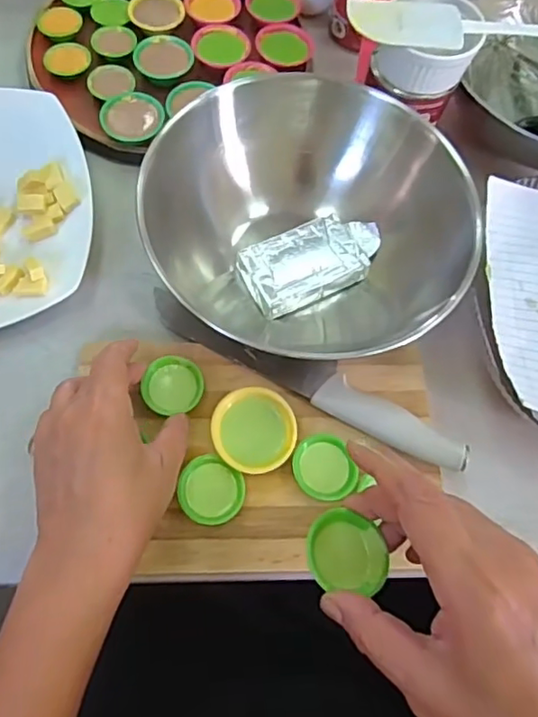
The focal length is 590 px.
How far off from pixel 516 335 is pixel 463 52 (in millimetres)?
214

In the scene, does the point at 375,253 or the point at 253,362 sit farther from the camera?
the point at 375,253

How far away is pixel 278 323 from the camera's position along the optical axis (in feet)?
1.575

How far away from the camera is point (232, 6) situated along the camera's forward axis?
562 millimetres

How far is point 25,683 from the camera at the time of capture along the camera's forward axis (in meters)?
0.292

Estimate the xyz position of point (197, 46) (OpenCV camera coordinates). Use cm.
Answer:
(-7.0, -30.7, 53.9)

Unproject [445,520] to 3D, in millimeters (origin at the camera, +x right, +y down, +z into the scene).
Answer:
(75, 67, 270)

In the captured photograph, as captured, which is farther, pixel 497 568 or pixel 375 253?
pixel 375 253

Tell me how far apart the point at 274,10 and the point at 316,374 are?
1.312 ft

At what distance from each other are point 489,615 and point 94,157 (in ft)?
1.466

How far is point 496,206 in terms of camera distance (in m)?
0.470

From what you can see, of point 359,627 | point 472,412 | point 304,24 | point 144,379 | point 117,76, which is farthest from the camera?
point 304,24

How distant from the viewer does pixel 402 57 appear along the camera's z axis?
0.426 metres

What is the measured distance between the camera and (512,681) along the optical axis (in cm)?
25.2

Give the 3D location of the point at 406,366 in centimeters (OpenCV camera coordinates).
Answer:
(10.4, 0.3, 46.2)

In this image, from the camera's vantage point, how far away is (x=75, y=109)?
0.518 metres

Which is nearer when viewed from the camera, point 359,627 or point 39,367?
point 359,627

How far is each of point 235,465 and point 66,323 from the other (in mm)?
180

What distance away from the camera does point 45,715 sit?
29.0cm

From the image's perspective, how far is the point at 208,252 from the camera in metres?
0.433

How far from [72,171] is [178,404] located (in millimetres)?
223

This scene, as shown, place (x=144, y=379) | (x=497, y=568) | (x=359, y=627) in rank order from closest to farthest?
(x=497, y=568) < (x=359, y=627) < (x=144, y=379)

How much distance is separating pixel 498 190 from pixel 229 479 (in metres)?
0.307
